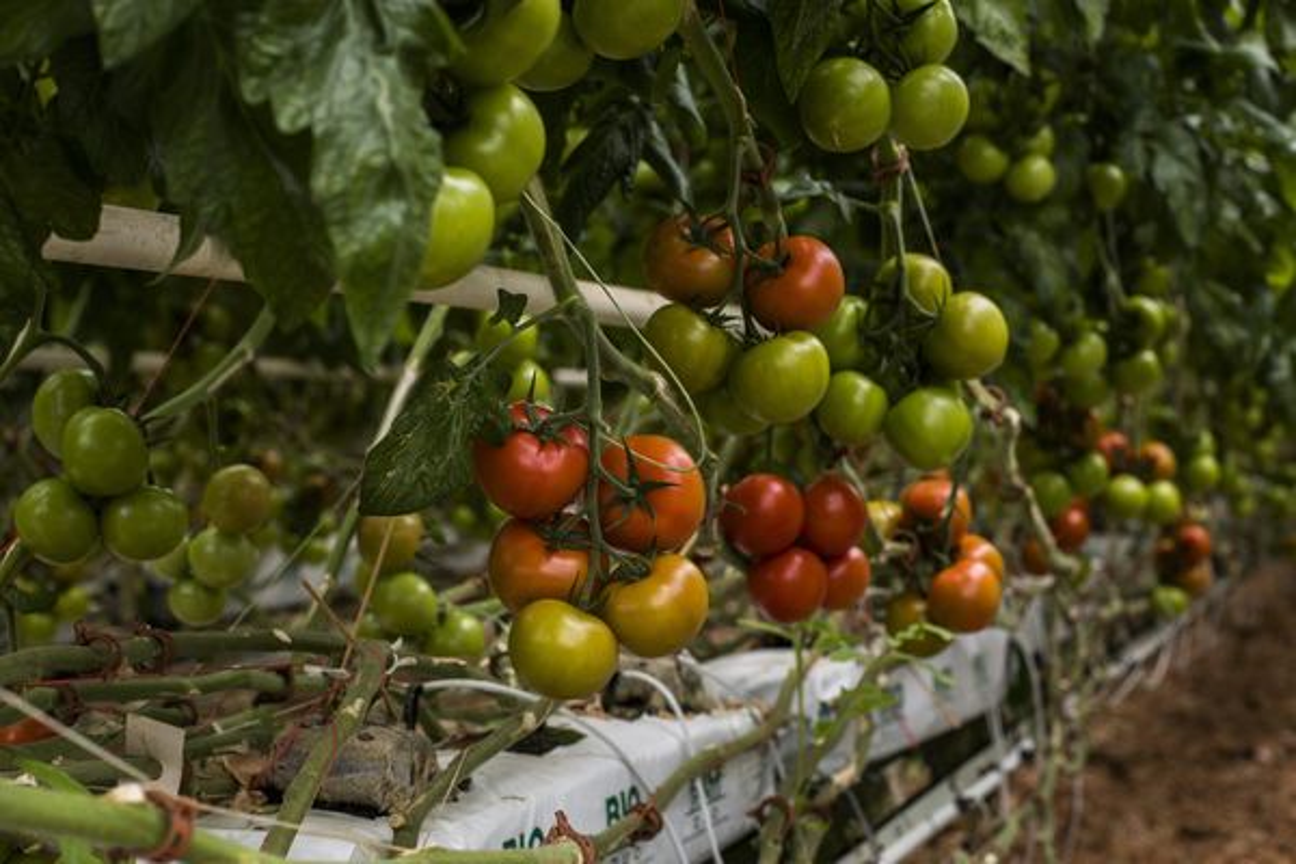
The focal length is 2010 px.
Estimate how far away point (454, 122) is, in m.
1.070
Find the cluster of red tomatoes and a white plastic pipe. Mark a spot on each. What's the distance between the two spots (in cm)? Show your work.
Cluster of red tomatoes: pixel (564, 551), depth ≈ 121.8 cm
White plastic pipe: pixel (214, 262), depth ≈ 127.9 cm
Difference across the image ≈ 28.8 cm
Depth difference = 127.9 − 121.8 = 6.1 cm
Distance = √(difference across the image² + depth difference²) = √(28.8² + 6.1²) = 29.4 cm
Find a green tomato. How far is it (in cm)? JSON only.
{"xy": [459, 227], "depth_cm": 100.9}
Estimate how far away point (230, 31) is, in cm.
96.6
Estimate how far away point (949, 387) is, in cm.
154.5
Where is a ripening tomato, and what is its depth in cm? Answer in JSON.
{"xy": [655, 497], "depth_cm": 124.0}
